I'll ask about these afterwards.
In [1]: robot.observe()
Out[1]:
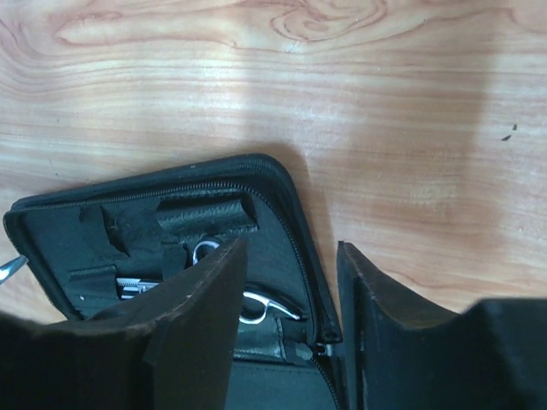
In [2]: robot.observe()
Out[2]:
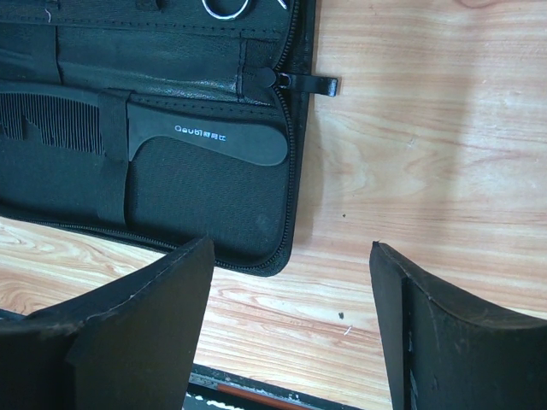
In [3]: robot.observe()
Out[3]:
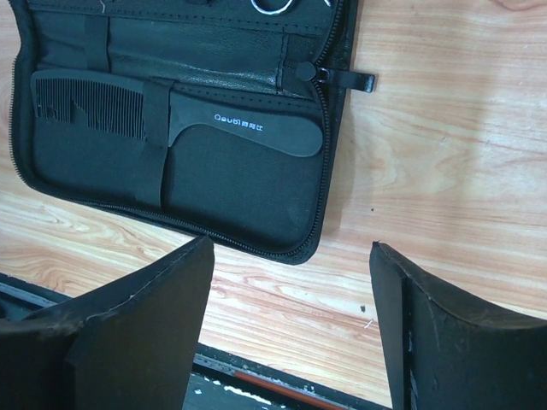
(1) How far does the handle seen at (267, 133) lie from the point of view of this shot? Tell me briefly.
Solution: 196 mm from the camera.
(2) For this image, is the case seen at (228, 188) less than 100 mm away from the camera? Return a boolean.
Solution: False
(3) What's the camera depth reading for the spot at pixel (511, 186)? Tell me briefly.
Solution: That's 169 mm.
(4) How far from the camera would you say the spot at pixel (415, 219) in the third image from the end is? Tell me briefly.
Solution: It's 153 mm away.
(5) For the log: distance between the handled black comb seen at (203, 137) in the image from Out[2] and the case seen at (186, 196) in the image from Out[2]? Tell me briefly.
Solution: It comes to 37 mm.
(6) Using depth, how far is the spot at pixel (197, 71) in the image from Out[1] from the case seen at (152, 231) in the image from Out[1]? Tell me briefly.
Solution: I get 95 mm.
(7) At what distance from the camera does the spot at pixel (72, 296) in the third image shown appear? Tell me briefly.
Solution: The depth is 359 mm.
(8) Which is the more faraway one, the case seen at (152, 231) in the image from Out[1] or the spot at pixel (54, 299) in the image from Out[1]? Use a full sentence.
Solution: It's the spot at pixel (54, 299) in the image from Out[1].
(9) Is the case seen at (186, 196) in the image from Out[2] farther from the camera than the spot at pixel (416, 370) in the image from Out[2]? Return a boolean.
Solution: True
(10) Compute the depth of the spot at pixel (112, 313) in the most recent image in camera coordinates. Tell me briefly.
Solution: Its depth is about 78 mm.
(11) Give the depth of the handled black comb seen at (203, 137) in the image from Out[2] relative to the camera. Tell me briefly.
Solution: It's 196 mm away.
